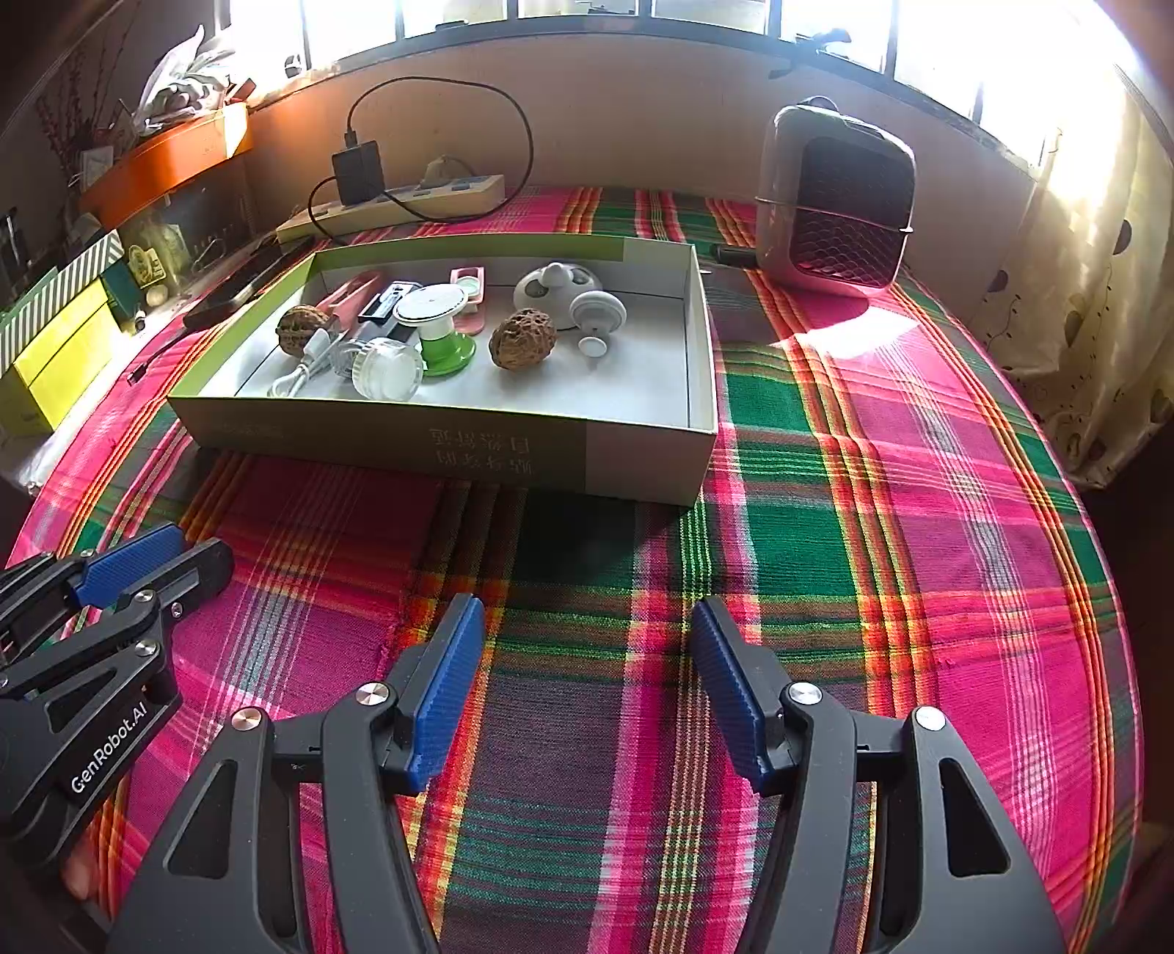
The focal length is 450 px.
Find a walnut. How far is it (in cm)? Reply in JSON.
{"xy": [523, 339], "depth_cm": 17.5}
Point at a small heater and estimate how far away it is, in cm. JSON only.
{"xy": [837, 180], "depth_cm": 19.4}
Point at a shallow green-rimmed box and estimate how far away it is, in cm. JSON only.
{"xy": [605, 402], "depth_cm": 18.1}
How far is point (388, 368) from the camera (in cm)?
16.4
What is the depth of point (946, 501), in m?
0.15
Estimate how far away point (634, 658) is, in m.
0.12
